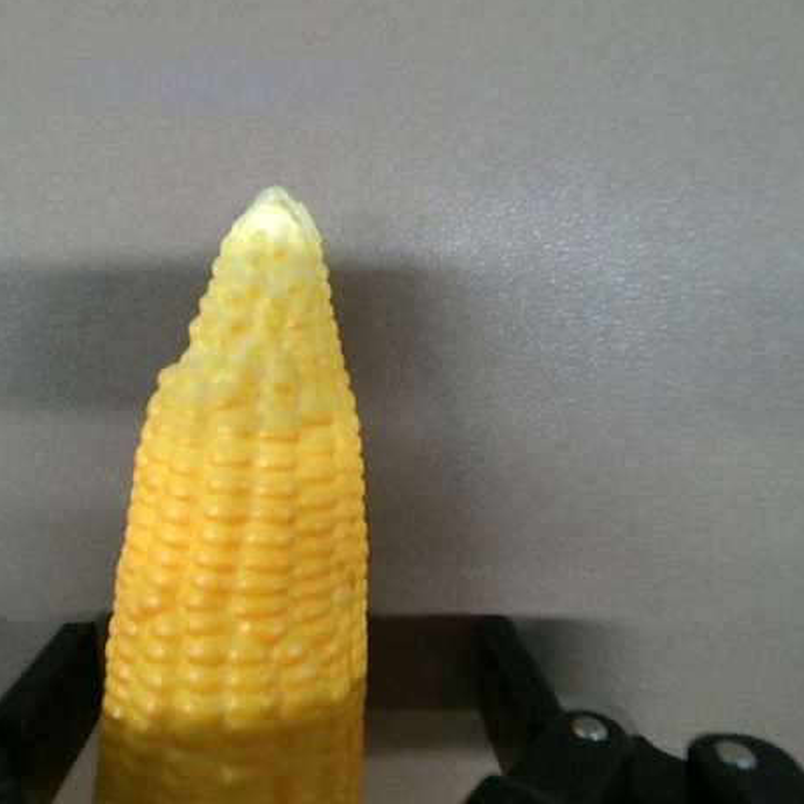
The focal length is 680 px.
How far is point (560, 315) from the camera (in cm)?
13.7
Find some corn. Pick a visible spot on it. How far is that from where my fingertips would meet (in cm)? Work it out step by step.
Where the fingertips would meet: at (289, 632), depth ≈ 16.4 cm
Corn: at (243, 524), depth ≈ 10.7 cm
Ahead = object depth - fingertip depth = 10.7 - 16.4 = -5.7 cm
Right of the fingertips ≈ -0.4 cm
Down from the fingertips ≈ -3.8 cm
Distance = √(ahead² + right² + down²) = √((-5.7)² + (-0.4)² + (-3.8)²) = 6.9 cm
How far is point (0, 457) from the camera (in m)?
0.148
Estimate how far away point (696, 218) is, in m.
0.133
